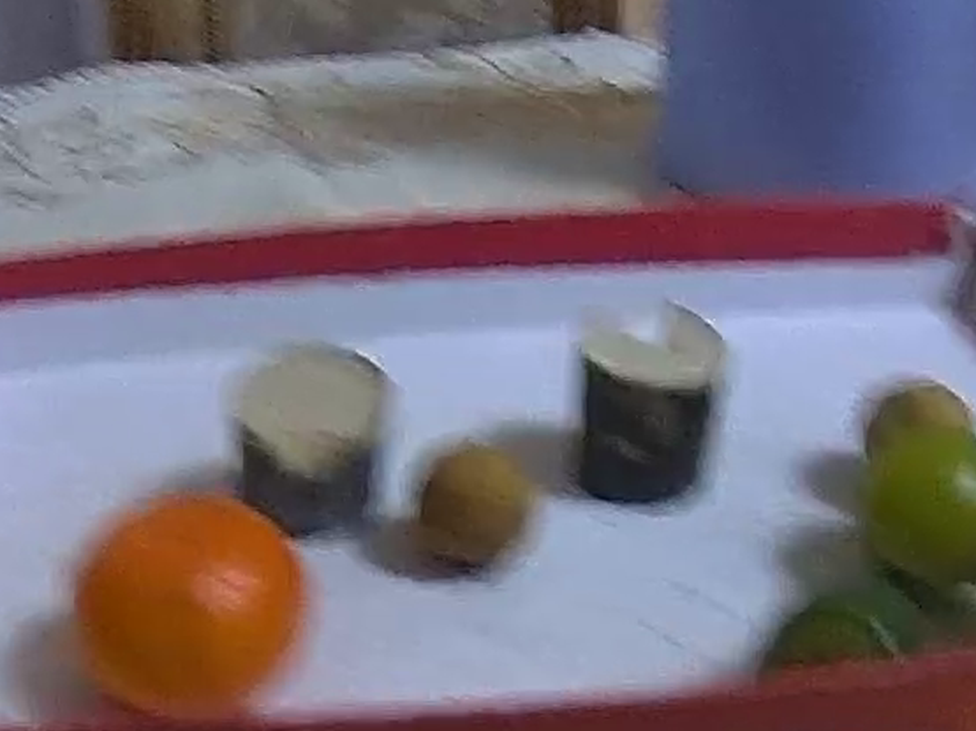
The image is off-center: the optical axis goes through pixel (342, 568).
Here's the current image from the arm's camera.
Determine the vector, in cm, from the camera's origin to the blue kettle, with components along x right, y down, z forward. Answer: 19.1, -15.9, 39.5
